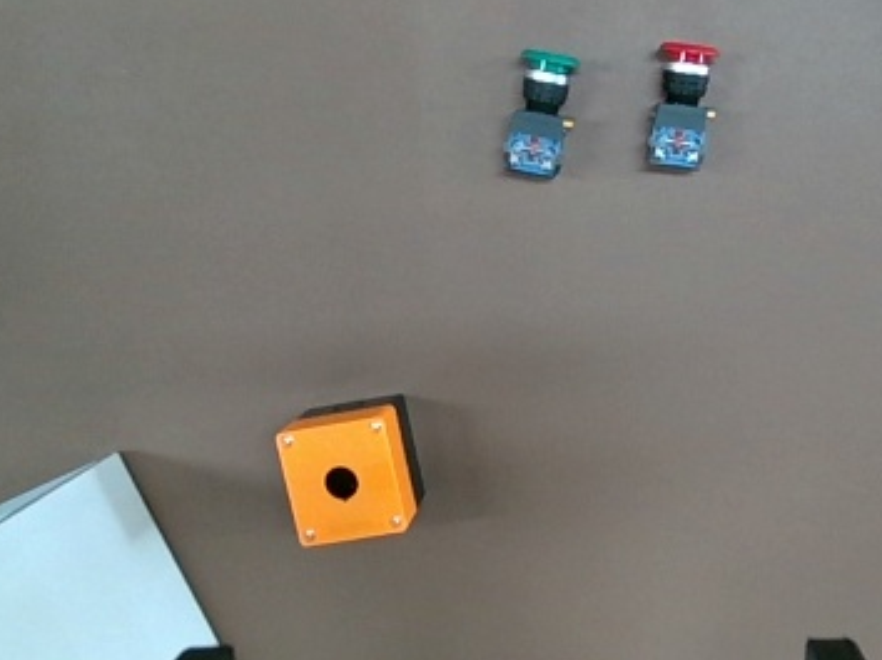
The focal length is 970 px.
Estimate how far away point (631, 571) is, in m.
0.69
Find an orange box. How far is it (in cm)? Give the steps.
Pixel: (350, 466)
Endpoints: (288, 486), (415, 458)
Size in pixels = sqrt((415 - 288)**2 + (486 - 458)**2) = 130 px
Real size ~ 8.2 cm
Distance from the camera = focal length * real size / size in pixels = 970 * 8.2 / 130 = 61.2 cm
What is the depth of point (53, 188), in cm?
65.6
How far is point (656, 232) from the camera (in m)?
0.65
